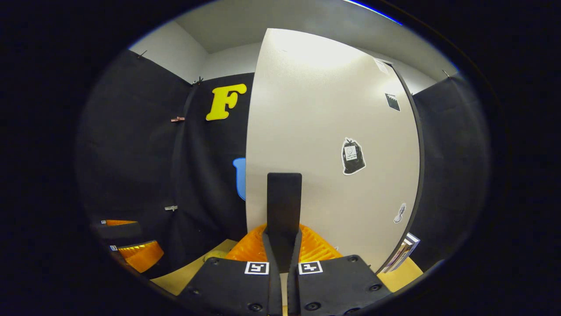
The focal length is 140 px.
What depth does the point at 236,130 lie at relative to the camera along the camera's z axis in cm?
77.1

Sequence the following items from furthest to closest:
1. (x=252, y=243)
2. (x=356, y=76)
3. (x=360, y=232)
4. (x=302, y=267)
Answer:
(x=356, y=76) > (x=360, y=232) > (x=252, y=243) > (x=302, y=267)

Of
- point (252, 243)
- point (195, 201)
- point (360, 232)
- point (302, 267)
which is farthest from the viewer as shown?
point (195, 201)

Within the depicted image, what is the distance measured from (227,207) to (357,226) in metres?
0.762

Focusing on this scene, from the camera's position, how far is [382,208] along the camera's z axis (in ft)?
0.493

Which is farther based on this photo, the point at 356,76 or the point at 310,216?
the point at 356,76

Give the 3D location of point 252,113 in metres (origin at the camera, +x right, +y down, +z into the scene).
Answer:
(-0.038, -0.071, 0.170)

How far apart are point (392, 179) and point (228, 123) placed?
0.837 metres

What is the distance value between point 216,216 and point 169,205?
1.084 feet

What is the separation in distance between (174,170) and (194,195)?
0.242 m

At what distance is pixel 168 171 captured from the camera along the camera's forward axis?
0.686 m

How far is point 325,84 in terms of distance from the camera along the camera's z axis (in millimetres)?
176

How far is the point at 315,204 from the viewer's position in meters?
0.151

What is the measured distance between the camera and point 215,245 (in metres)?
0.725

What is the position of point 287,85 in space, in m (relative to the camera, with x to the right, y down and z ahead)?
(0.009, -0.123, 0.175)

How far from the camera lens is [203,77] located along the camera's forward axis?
0.866m

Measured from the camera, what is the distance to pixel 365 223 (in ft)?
0.484

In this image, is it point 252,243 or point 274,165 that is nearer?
point 252,243

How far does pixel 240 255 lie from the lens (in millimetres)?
79

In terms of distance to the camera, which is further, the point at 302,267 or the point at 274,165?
the point at 274,165

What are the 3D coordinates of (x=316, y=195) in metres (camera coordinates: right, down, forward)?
(0.041, 0.045, 0.153)

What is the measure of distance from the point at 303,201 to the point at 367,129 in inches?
5.54
